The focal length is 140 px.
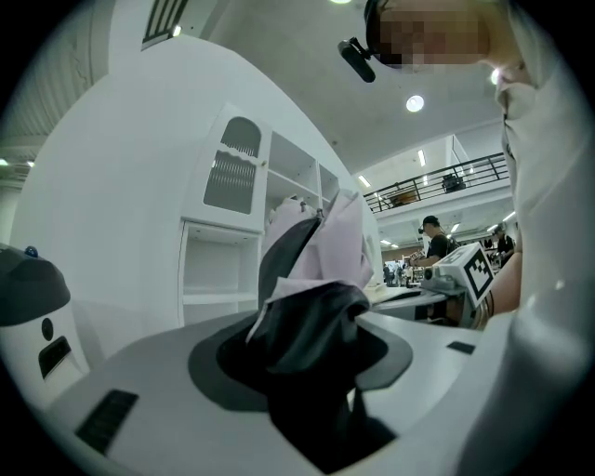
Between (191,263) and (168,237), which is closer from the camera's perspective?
(168,237)

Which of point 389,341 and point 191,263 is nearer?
point 389,341

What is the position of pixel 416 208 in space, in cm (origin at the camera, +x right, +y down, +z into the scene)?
(309.1, -78.7, 302.1)

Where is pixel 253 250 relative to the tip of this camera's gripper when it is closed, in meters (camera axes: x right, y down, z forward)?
(-0.191, -0.004, 0.444)

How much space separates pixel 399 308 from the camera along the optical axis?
14.0 centimetres

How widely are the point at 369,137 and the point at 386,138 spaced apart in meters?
0.574

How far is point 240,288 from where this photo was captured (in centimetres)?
63.0

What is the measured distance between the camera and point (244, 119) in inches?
21.78

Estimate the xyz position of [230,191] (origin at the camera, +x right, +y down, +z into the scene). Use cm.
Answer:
(-25.1, -17.5, 47.2)

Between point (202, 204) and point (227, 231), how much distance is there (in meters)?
0.124

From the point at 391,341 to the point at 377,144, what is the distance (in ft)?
18.931

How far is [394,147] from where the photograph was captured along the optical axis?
12.054 ft

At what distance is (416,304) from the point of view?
0.130 meters

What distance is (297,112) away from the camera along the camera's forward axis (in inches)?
53.61

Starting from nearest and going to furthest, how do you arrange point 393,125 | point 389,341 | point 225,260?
point 389,341 < point 225,260 < point 393,125

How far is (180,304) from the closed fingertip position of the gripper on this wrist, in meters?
0.435

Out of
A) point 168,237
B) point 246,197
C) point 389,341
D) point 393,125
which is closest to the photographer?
point 389,341

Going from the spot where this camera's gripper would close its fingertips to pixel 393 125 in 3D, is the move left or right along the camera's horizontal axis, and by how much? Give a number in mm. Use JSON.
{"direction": "right", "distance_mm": 3105}

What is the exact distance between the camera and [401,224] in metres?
3.536

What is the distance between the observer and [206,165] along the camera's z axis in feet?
1.379

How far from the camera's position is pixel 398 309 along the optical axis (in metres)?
0.141

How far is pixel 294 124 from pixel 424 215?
3.754 m

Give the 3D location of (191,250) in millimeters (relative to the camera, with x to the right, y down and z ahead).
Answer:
(-484, 54, 543)

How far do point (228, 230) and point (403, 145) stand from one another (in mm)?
5653

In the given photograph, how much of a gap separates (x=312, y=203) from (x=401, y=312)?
0.820 meters

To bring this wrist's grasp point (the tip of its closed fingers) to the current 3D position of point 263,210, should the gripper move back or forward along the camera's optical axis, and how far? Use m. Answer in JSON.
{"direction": "forward", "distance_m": 0.446}
